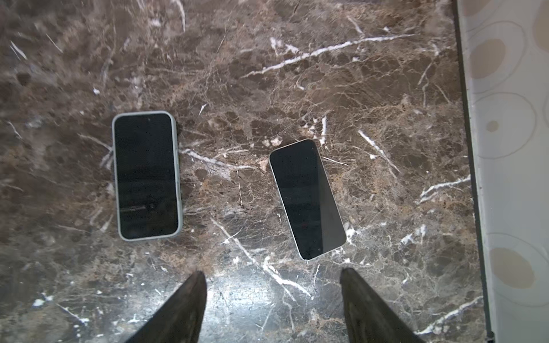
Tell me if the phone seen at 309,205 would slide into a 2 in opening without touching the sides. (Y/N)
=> N
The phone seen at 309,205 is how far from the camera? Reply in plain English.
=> Depth: 10.3 in.
